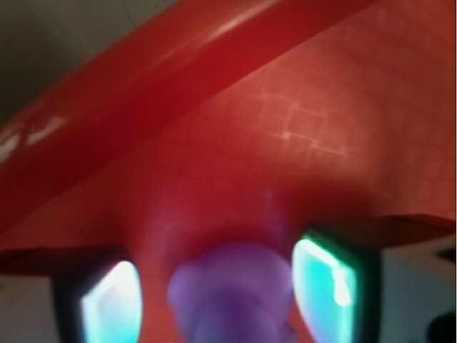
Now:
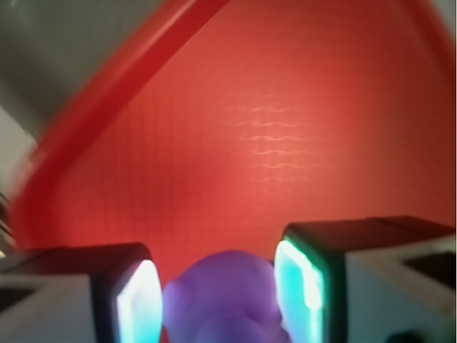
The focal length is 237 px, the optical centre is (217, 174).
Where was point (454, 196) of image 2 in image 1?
out of view
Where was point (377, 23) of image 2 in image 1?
out of view
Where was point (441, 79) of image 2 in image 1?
out of view
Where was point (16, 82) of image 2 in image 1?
out of view
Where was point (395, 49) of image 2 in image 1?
out of view
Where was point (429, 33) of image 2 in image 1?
out of view
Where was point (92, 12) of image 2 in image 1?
out of view
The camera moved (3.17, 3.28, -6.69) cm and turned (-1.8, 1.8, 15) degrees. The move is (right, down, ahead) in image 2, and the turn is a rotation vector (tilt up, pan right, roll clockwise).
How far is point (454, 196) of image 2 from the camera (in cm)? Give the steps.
In image 1: out of view, so can't triangulate
Depth by eye: about 15.4 cm
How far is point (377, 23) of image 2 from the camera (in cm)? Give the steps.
In image 1: out of view, so can't triangulate
Depth by eye: about 12.5 cm
